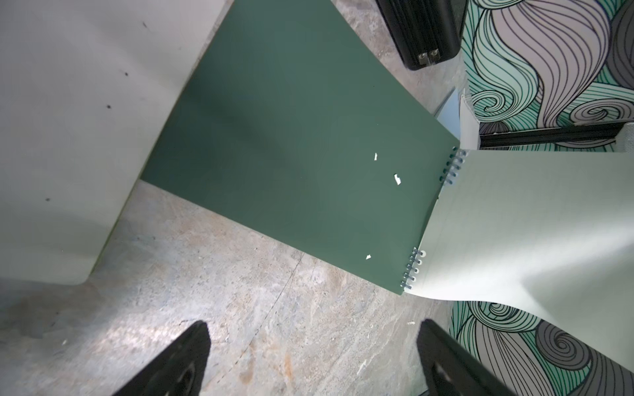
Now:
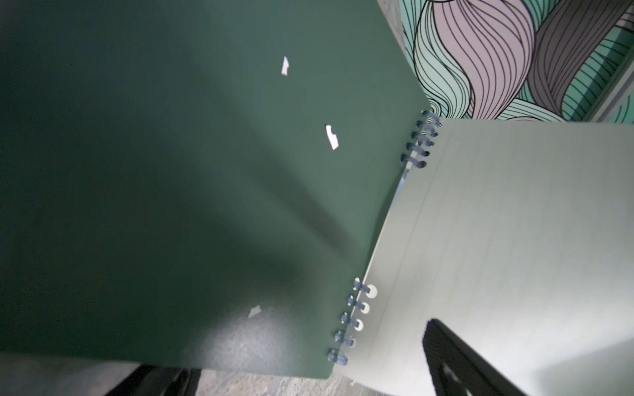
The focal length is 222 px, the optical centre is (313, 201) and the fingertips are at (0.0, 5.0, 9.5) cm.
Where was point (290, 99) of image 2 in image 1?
[370, 169]
